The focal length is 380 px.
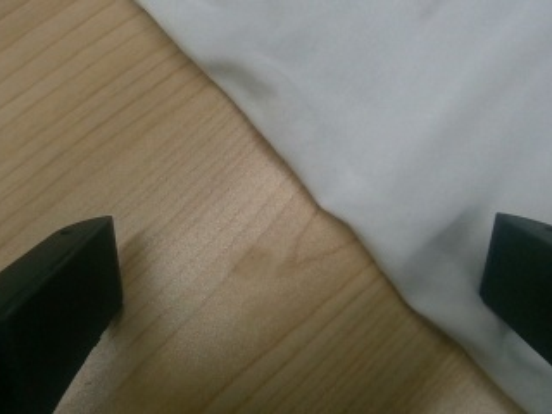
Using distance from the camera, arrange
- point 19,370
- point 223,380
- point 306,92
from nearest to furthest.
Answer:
1. point 19,370
2. point 223,380
3. point 306,92

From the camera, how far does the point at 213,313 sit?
9.7 cm

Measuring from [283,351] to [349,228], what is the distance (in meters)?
0.04

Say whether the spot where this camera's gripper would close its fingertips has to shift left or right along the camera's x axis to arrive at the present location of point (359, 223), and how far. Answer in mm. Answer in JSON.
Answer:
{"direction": "right", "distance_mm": 18}

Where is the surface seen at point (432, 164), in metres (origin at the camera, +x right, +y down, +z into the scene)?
(0.045, -0.012, 0.110)

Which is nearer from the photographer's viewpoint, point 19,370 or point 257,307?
point 19,370

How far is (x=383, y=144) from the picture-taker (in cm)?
11.1

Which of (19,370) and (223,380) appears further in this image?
(223,380)

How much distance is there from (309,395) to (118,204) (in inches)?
2.83

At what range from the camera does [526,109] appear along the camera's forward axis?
11.8cm

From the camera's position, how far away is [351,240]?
0.10 metres

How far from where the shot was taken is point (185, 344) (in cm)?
9.5

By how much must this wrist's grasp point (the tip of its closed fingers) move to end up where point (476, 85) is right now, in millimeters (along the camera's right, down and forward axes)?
(58, -45, 5)

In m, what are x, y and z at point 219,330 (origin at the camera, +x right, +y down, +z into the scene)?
(-0.015, 0.032, 0.096)

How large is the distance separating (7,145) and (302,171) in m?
0.09

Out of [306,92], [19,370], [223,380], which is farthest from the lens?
[306,92]

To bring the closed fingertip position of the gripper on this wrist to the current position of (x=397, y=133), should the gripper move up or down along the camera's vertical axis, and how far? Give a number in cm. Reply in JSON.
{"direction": "up", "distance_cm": 2.9}

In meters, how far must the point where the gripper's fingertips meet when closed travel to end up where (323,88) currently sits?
0.04

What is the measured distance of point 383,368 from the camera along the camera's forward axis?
96mm

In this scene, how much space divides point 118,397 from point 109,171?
0.06 metres

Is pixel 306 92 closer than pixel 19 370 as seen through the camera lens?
No

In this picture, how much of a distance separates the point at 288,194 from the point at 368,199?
0.87 inches

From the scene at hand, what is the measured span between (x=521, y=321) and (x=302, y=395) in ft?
0.17

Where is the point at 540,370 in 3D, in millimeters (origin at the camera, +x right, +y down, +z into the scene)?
(59, 37, 86)

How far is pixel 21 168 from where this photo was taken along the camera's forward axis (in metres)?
0.10

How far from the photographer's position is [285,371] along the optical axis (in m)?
0.09

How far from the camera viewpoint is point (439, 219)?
0.11 m
